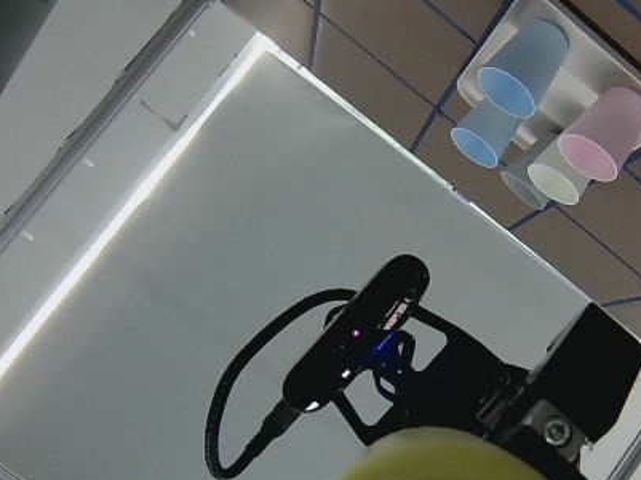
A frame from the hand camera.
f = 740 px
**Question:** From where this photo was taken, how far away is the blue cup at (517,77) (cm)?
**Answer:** Approx. 79.1 centimetres

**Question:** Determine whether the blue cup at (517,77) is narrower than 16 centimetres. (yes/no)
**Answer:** Yes

